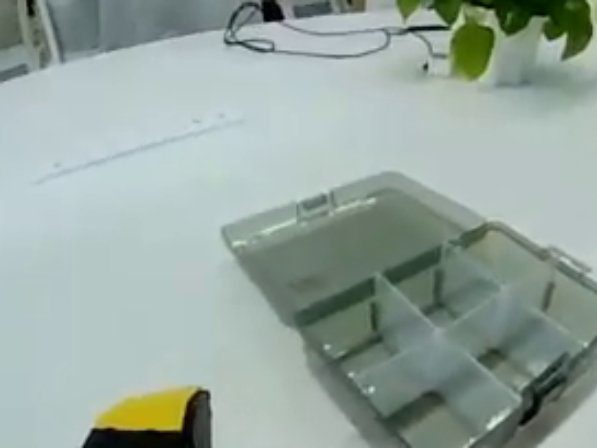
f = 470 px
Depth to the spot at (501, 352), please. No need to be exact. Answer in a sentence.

The camera depth at the spot at (501, 352) is 26 cm.

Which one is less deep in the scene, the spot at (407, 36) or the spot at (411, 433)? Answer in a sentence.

Of the spot at (407, 36) and the spot at (411, 433), the shallower in depth is the spot at (411, 433).

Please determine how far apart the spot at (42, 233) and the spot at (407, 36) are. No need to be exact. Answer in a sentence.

A straight line from the spot at (42, 233) to the spot at (407, 36) would be 88 cm long.

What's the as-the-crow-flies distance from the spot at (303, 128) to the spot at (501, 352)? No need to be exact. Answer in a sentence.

The distance of the spot at (303, 128) from the spot at (501, 352) is about 38 cm.

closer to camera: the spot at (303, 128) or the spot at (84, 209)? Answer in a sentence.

Of the spot at (303, 128) and the spot at (84, 209), the lower depth value goes to the spot at (84, 209).

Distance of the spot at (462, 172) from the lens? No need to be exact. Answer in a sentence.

From where the picture was taken, the spot at (462, 172) is about 46 cm away.

